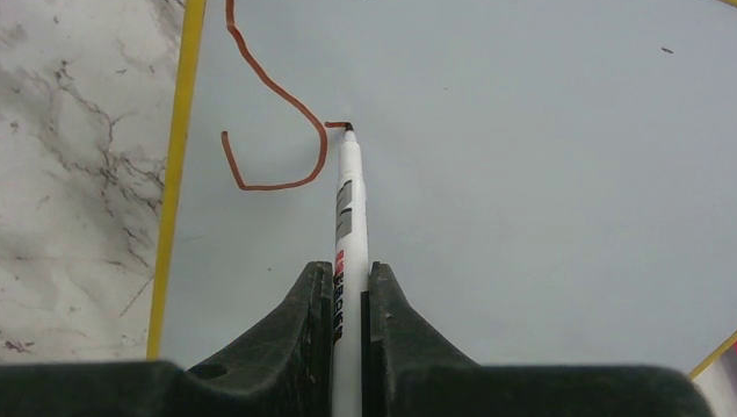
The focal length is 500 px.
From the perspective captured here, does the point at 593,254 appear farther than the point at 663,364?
No

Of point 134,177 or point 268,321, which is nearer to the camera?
point 268,321

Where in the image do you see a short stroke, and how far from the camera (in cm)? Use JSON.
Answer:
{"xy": [338, 124], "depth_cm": 20.0}

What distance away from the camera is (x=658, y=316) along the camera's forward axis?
295mm

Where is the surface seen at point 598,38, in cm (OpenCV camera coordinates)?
(8.7, -6.4, 18.8)

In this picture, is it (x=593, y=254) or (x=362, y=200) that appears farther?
(x=593, y=254)

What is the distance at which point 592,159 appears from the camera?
222 millimetres

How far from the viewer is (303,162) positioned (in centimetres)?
20.9

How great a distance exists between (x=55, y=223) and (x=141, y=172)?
6.0cm

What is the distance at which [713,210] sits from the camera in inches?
9.76

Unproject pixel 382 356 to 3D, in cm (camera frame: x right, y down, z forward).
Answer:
(0.2, 2.3, 7.9)

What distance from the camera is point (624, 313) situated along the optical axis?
290 millimetres

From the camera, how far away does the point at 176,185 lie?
0.208 meters

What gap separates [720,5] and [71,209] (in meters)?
0.355

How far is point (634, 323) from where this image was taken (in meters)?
0.297

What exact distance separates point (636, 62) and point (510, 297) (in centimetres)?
13.4

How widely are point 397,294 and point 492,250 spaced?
0.146m

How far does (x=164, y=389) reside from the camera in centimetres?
3.7

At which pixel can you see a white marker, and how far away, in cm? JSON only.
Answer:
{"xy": [348, 207], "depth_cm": 16.0}
